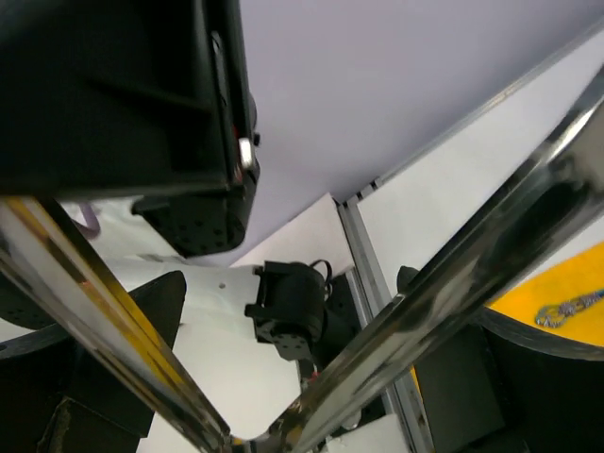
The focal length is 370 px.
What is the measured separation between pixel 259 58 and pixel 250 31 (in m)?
0.035

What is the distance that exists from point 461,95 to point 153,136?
57.9 cm

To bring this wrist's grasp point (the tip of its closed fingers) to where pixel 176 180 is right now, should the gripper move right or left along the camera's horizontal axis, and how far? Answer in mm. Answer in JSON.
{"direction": "left", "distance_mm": 30}

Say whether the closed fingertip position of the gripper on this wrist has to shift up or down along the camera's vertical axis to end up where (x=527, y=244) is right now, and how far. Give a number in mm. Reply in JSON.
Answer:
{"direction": "up", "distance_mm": 16}

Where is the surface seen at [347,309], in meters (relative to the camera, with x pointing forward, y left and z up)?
(0.483, -0.057, -0.103)

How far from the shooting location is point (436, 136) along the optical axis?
0.600 metres

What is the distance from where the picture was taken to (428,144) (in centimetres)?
59.0

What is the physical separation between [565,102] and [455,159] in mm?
138

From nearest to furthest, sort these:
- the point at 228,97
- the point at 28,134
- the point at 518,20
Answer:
the point at 28,134 < the point at 228,97 < the point at 518,20

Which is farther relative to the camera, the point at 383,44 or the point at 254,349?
the point at 254,349

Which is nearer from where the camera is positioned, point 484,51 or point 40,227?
point 40,227

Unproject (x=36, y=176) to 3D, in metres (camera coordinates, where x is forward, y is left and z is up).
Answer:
(0.061, 0.044, 0.009)

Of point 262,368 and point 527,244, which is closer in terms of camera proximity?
point 527,244

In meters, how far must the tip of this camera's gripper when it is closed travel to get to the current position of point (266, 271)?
0.237

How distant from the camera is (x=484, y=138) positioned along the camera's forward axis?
0.495m

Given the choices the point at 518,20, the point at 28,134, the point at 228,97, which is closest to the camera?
the point at 28,134

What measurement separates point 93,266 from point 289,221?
620 millimetres

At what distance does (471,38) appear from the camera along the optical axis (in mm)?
517

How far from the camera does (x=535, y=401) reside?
6.2 cm

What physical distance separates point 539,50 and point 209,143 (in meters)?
0.610

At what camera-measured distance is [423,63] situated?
1.748ft

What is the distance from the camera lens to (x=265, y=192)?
0.653 meters

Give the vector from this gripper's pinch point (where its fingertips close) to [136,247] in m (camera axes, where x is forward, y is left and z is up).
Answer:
(0.164, 0.136, 0.004)

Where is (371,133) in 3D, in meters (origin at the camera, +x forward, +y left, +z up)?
(0.595, -0.108, 0.153)

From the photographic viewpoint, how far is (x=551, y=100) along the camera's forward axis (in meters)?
0.455

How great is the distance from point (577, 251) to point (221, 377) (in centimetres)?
50.5

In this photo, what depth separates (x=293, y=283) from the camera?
14.84 inches
